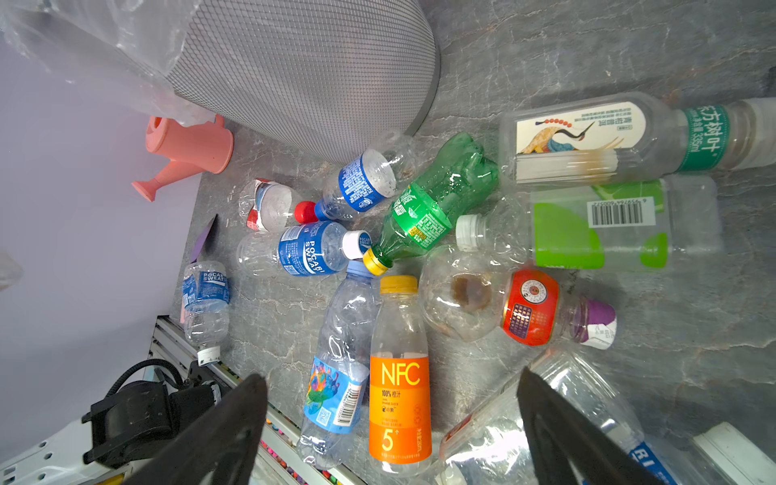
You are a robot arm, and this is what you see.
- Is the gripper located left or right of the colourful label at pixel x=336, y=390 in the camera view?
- Right
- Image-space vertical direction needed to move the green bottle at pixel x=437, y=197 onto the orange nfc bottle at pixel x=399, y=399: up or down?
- Down
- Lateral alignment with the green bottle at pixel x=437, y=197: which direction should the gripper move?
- Right
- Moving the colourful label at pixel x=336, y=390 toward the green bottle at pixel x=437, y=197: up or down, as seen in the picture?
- Up
